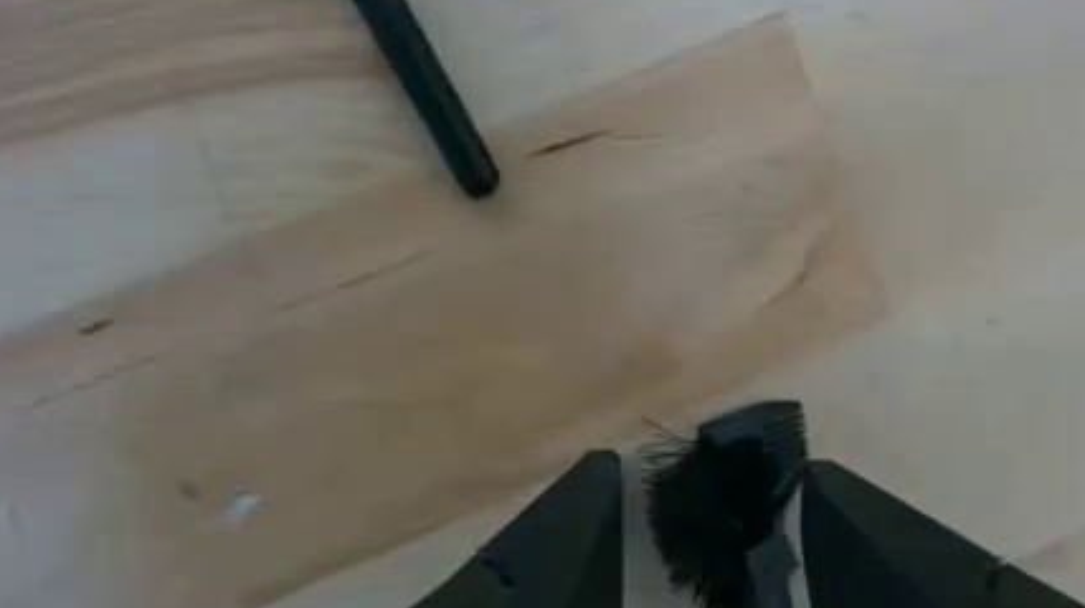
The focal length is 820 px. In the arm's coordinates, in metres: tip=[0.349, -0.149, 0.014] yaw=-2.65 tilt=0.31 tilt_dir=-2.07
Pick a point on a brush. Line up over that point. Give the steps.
Brush: at (723, 477)
Where the gripper would land: (721, 490)
Offset right in the picture ≈ 0.001 m
Offset up in the picture ≈ 0.002 m
Picture right, in the arm's axes = (cos(yaw), sin(yaw)) = (cos(-2.65), sin(-2.65)) = (-0.882, -0.472)
Picture up, in the arm's axes = (-sin(yaw), cos(yaw)) = (0.472, -0.882)
Move = offset right × picture right + offset up × picture up = 0.001 × (-0.882, -0.472) + 0.002 × (0.472, -0.882) = (0.000, -0.002) m
Goal = tip + move = (0.349, -0.149) + (0.000, -0.002) = (0.349, -0.151) m
Distance to move = √(0.000² + (-0.002)²) = 0.002 m
Lined up before moving (within 0.02 m)? 0.002 < 0.02, so yes
